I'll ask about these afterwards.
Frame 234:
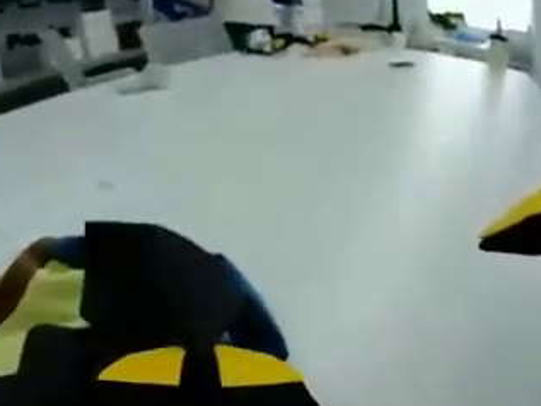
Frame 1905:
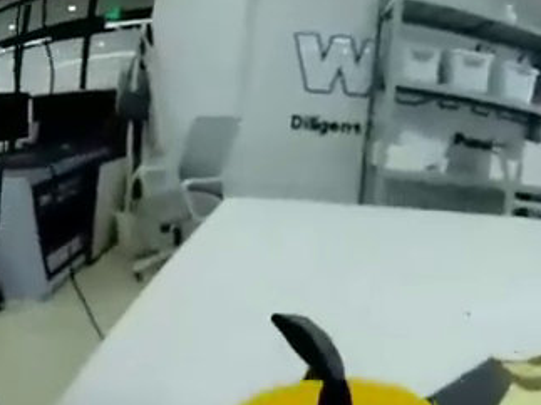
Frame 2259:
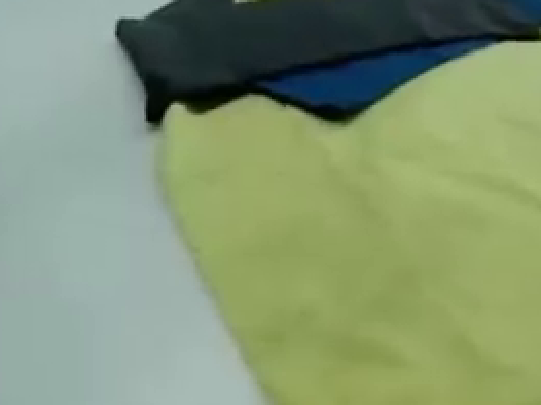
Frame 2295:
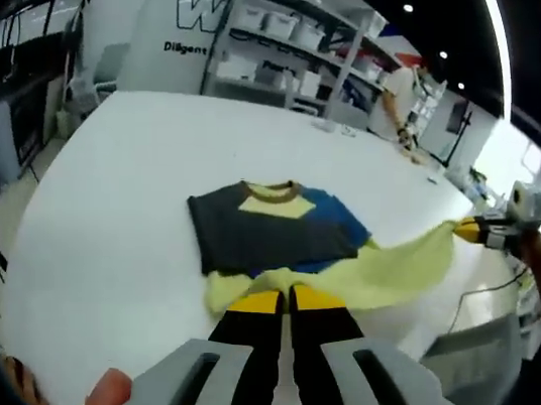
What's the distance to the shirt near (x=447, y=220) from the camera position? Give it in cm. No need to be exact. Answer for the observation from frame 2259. 18 cm
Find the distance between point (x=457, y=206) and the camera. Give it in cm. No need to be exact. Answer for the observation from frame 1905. 252 cm
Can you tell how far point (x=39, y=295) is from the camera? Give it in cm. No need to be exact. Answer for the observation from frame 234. 19 cm
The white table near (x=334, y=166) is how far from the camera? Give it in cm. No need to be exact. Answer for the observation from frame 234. 41 cm
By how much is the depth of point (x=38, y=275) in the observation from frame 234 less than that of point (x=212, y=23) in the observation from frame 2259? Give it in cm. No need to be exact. 11 cm
